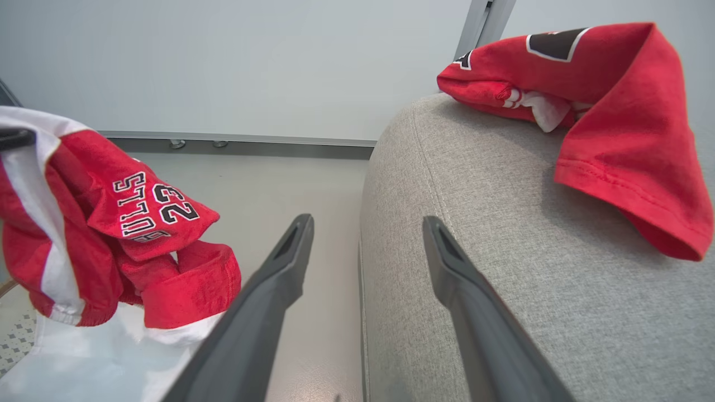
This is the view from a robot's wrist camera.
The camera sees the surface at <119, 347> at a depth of 0.363 m.
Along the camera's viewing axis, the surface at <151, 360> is 0.357 m out.
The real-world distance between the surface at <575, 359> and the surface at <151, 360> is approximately 0.469 m.
